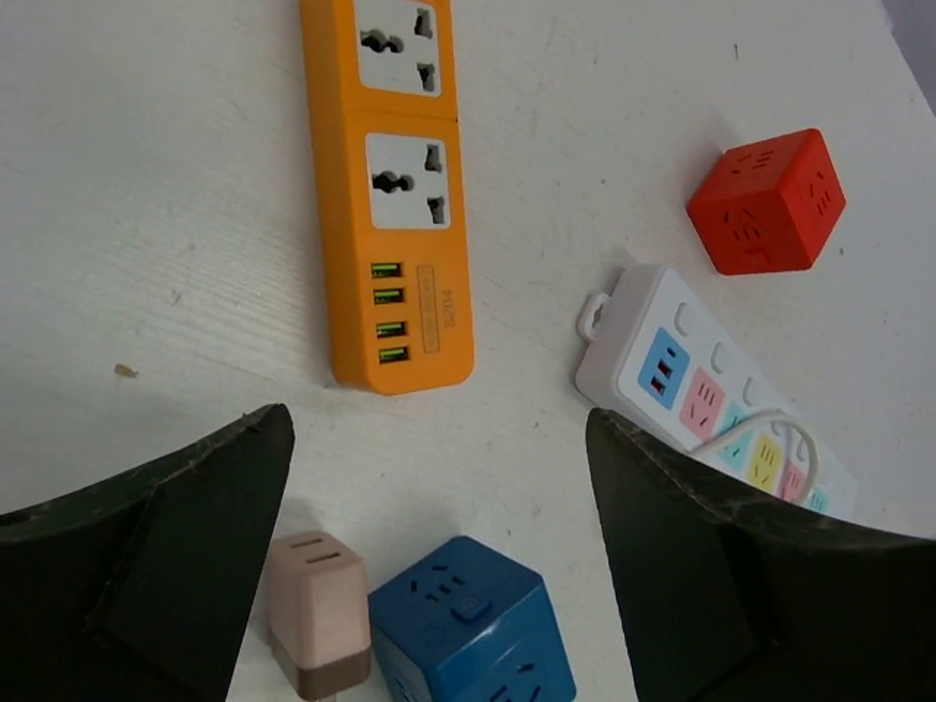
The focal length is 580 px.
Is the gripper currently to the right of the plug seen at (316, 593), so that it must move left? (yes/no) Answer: Yes.
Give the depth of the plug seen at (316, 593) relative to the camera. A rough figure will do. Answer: 19 cm.
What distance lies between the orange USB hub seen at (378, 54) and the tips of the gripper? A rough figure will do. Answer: 14 cm.
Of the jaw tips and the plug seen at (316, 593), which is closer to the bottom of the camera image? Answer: The plug seen at (316, 593).
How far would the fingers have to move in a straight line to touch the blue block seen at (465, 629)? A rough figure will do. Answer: 10 cm.
